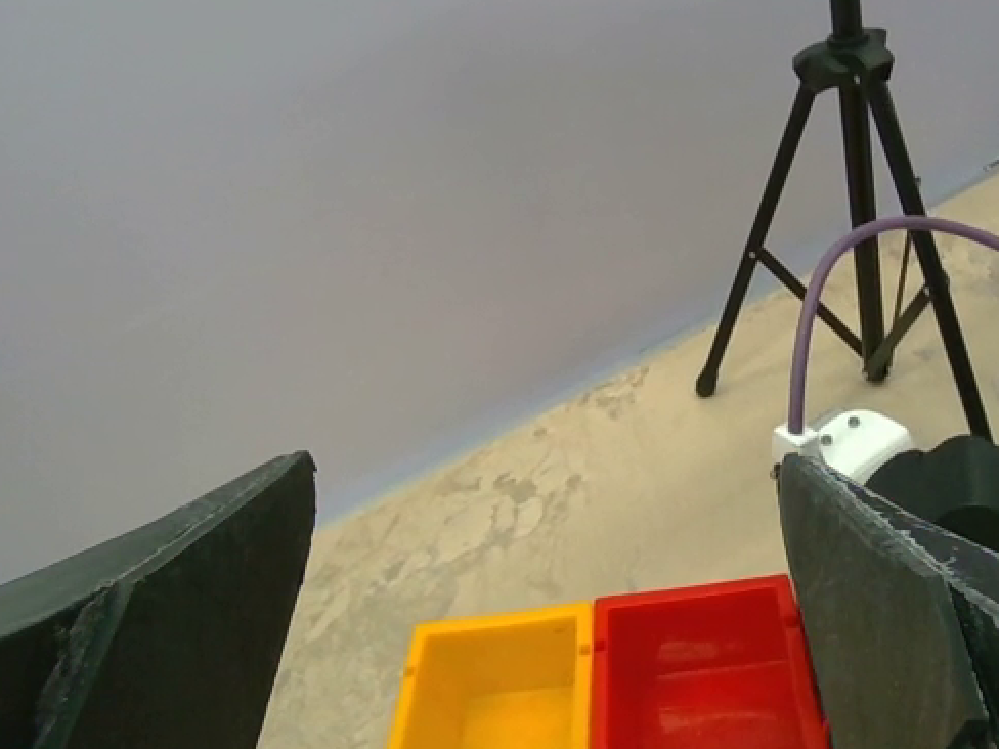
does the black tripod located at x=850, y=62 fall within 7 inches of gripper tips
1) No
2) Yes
1

